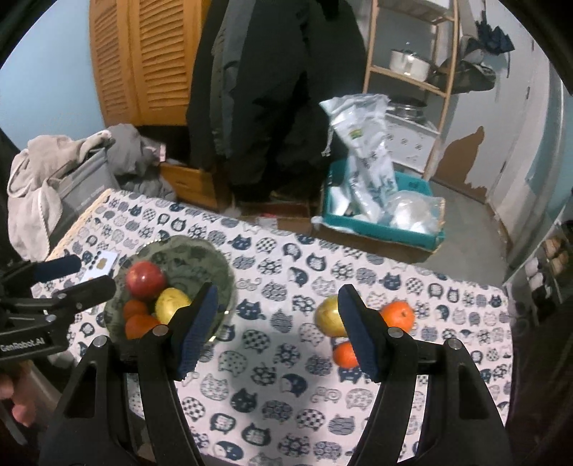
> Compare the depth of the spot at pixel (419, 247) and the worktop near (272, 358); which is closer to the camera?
the worktop near (272, 358)
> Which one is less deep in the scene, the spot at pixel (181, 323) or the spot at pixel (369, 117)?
the spot at pixel (181, 323)
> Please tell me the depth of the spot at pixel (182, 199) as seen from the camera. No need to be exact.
around 102 cm
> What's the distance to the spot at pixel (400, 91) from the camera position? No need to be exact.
around 71 cm
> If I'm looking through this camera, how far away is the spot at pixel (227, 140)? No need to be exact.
around 59 cm
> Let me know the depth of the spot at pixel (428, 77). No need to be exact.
around 54 cm
